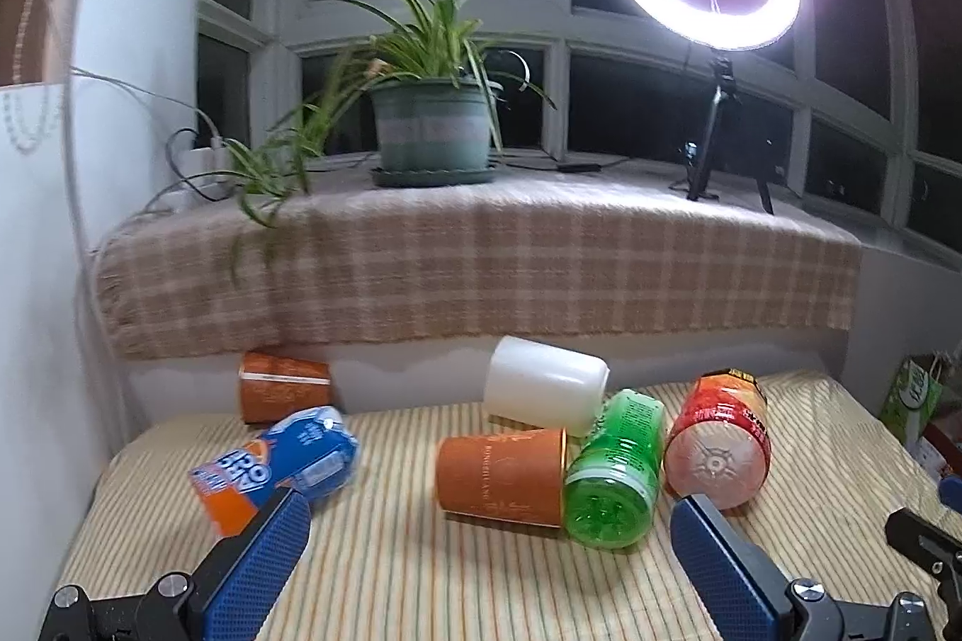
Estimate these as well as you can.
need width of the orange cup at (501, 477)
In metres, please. 0.056 m
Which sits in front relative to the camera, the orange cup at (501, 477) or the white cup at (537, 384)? the orange cup
